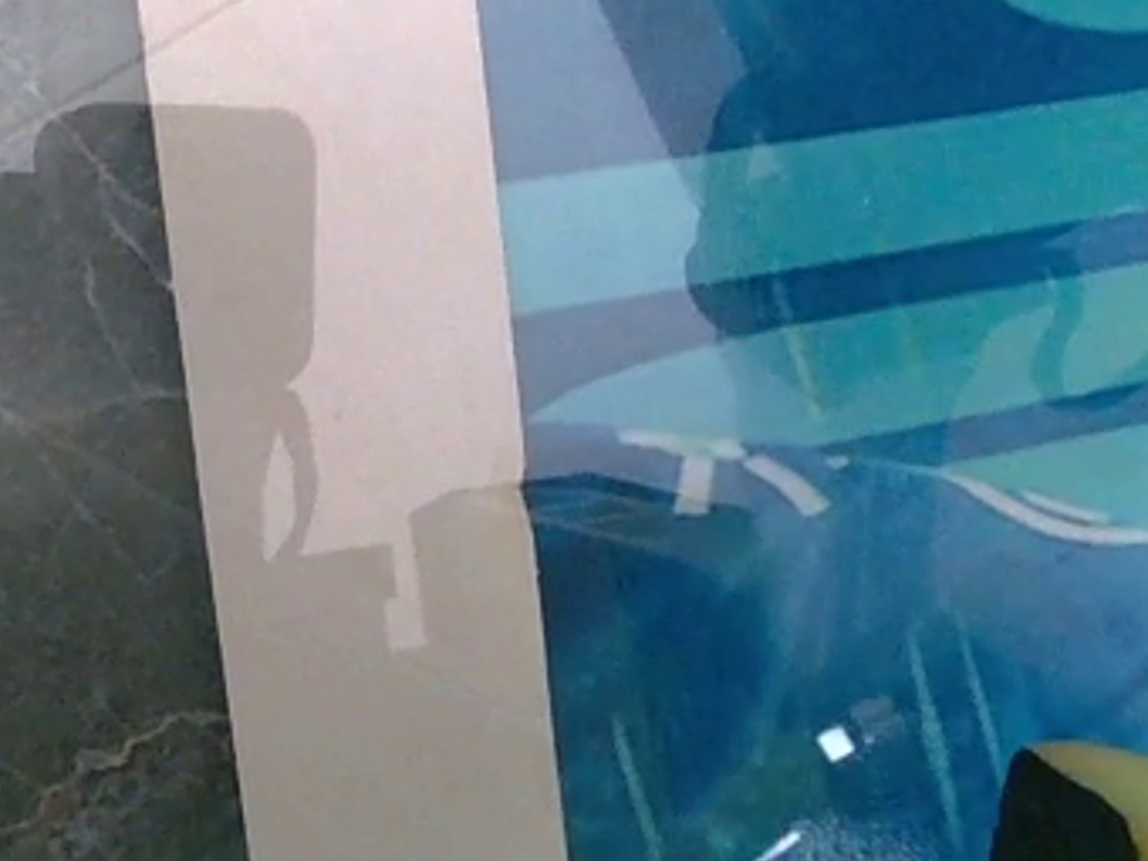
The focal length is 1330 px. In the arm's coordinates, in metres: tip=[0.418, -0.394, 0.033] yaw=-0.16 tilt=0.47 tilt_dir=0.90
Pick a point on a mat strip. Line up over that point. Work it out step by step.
Mat strip: at (315, 187)
Going straight down, the gripper lands at: (398, 761)
Error right in the image ≈ -0.006 m
Error up in the image ≈ 0.045 m
Image right, in the arm's axes = (cos(yaw), sin(yaw)) = (cos(-0.16), sin(-0.16)) = (0.987, -0.159)
Image up, in the arm's axes = (-sin(yaw), cos(yaw)) = (0.159, 0.987)
Move = error right × image right + error up × image up = -0.006 × (0.987, -0.159) + 0.045 × (0.159, 0.987) = (0.001, 0.045) m
New position = tip + move = (0.418, -0.394) + (0.001, 0.045) = (0.419, -0.349) m
Length of the move = √(0.001² + 0.045²) = 0.045 m
Lined up before the move (within 0.02 m)? 0.045 ≥ 0.02, so no
